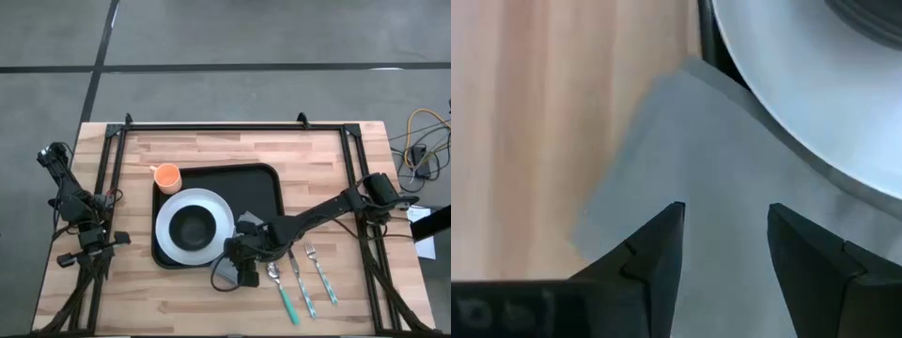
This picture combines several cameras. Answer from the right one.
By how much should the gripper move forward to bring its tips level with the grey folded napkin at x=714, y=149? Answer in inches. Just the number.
2.8
